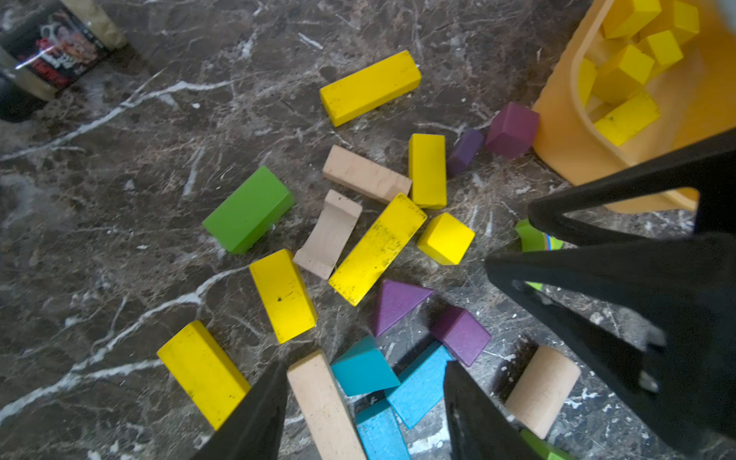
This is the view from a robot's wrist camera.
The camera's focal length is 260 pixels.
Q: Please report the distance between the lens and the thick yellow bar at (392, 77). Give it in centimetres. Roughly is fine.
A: The depth is 23 cm.
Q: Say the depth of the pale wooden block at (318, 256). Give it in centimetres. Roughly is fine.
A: It's 20 cm away.
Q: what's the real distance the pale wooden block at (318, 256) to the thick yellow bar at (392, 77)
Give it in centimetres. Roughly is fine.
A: Looks like 16 cm.
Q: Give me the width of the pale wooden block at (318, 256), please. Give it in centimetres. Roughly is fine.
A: About 3 cm.
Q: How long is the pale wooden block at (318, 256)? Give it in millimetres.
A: That's around 59 mm.
